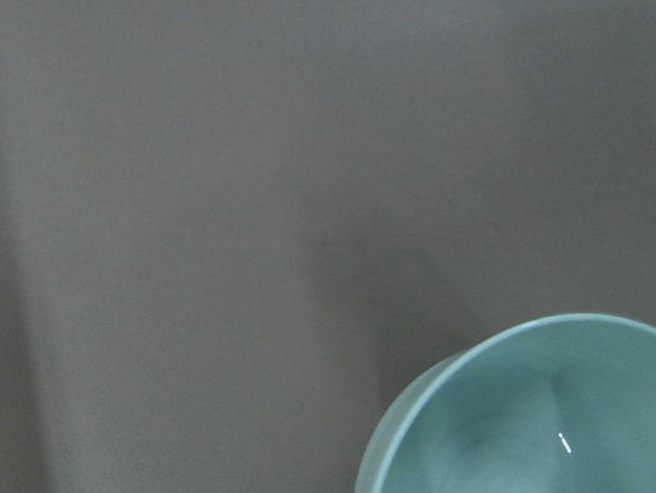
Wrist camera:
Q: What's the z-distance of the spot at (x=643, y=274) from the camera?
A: Roughly 23.5 cm from the viewpoint.
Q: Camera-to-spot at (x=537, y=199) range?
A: Roughly 22.9 cm from the viewpoint.
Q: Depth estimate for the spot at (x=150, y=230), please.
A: Somewhere near 20.1 cm.
